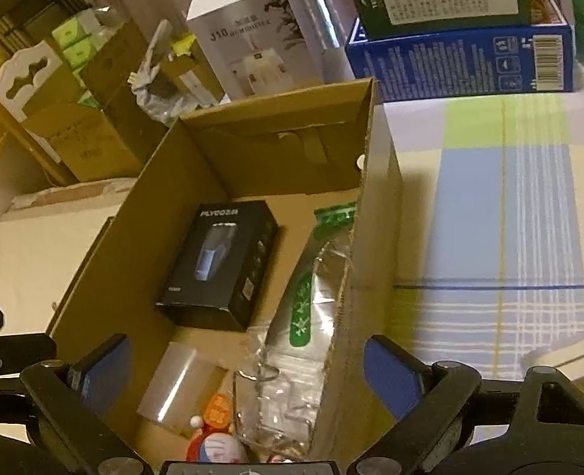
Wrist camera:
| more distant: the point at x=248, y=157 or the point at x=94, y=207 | The point at x=94, y=207 |
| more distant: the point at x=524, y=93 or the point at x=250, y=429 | The point at x=524, y=93 |
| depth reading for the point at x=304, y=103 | 39.1 centimetres |
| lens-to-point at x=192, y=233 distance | 43.7 centimetres |
